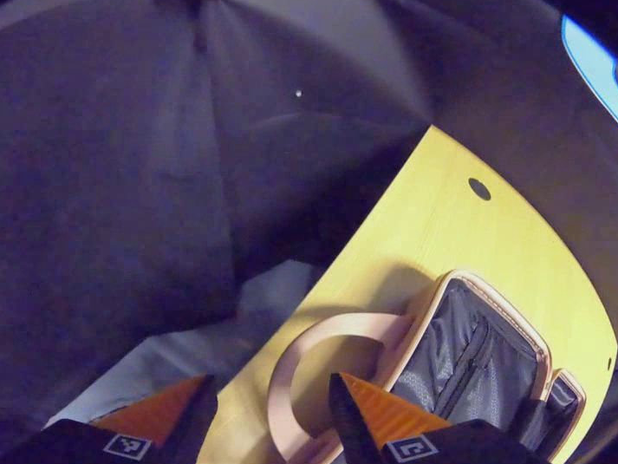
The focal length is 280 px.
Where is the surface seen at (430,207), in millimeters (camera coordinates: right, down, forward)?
(177, -42, 376)

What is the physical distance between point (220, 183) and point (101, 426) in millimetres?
366

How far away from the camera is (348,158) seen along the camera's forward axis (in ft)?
1.772

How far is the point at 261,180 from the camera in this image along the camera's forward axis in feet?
1.525

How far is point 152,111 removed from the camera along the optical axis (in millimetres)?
242

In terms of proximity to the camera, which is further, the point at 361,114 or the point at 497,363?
the point at 361,114

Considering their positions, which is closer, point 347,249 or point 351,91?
point 347,249

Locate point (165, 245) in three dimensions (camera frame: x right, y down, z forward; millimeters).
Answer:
(-219, 20, 385)

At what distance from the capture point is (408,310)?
0.246 m

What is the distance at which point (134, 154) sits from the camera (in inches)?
10.17

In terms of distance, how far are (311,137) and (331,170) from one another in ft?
0.343

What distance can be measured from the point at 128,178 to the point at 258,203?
0.259 m

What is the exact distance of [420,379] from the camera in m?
0.175

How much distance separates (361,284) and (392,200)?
0.501ft

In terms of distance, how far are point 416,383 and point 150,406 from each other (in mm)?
184

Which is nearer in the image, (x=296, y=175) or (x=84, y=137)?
(x=84, y=137)

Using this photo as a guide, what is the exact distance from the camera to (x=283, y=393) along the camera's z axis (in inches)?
5.91

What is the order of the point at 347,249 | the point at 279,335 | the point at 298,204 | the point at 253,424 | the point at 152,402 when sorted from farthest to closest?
the point at 298,204
the point at 347,249
the point at 279,335
the point at 253,424
the point at 152,402

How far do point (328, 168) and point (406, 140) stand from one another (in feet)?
0.653

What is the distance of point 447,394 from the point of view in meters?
0.173

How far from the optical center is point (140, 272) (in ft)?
1.275

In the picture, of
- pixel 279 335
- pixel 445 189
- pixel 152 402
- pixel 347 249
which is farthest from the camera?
pixel 445 189

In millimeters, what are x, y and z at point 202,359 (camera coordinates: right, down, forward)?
(-339, 469, 762)
